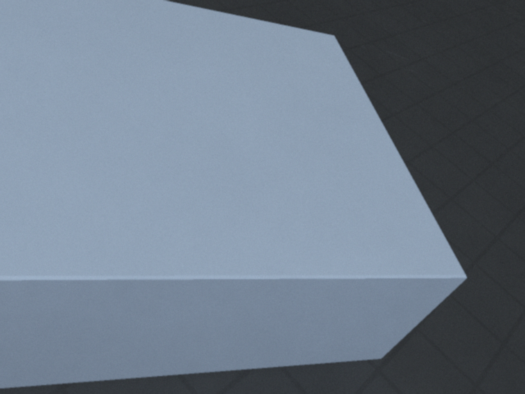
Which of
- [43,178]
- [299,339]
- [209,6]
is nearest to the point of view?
[43,178]

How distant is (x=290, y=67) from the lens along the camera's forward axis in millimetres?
263

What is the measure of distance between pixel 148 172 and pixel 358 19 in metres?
0.384

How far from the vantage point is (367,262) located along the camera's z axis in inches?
7.48

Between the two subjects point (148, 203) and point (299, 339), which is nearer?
point (148, 203)

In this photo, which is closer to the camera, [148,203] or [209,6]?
[148,203]

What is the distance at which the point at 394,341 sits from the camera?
23.7 cm

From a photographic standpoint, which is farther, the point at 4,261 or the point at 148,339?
the point at 148,339

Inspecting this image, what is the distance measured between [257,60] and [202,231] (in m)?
0.115

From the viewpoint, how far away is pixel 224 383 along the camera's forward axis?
0.216 metres

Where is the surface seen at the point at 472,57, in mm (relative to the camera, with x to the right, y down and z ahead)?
(212, -140, 541)

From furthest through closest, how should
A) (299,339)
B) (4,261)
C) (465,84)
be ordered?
1. (465,84)
2. (299,339)
3. (4,261)

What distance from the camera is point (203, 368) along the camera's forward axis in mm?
212

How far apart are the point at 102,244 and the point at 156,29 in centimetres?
12.6

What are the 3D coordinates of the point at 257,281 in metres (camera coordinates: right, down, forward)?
(-0.002, 0.027, 0.170)

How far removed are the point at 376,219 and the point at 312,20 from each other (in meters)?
0.309

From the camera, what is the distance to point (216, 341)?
0.196m

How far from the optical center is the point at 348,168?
8.80 inches

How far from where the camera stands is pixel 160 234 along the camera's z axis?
0.167 m

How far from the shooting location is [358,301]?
0.198 m

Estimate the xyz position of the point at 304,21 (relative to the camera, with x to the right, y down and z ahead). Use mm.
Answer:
(37, -151, 463)

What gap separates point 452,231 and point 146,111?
0.216 metres

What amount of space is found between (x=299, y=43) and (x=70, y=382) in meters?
0.195
